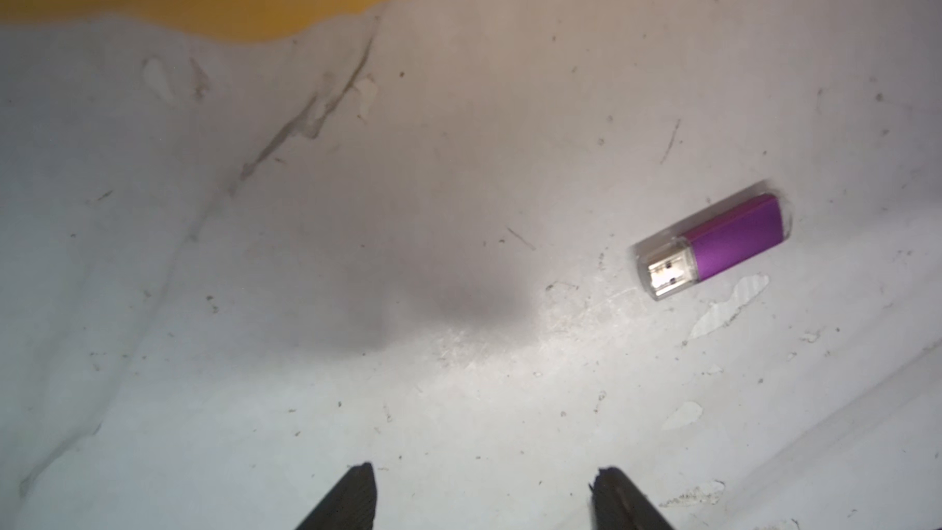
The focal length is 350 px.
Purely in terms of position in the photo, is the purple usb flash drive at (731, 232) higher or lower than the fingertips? higher
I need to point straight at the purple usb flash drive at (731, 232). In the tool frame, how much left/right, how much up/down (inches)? right: 3.1 inches; up: 2.0 inches
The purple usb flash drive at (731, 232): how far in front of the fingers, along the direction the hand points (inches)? 1.9 inches
